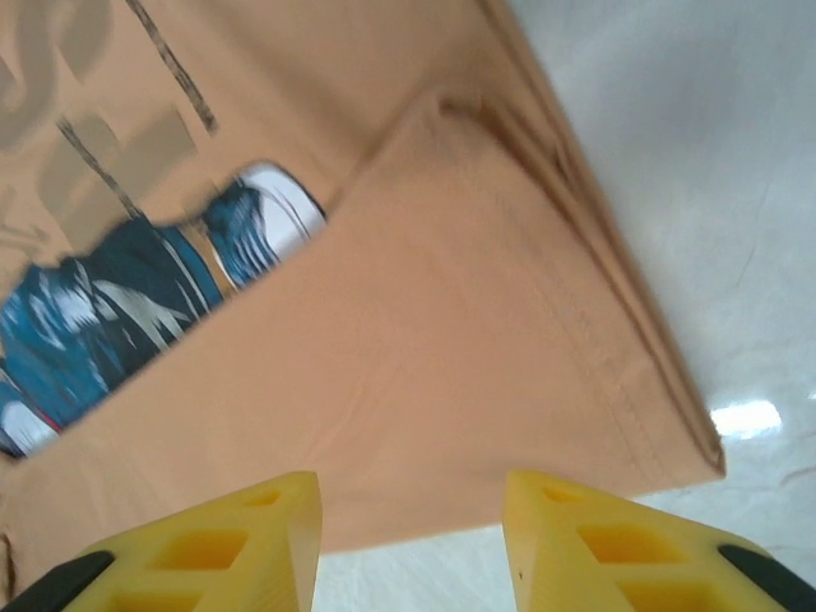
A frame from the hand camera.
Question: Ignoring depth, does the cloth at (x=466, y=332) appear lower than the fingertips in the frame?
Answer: no

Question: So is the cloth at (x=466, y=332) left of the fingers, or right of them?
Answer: right

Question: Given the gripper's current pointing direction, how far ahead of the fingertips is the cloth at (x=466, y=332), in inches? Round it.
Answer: 3 in

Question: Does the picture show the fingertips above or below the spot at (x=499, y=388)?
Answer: below

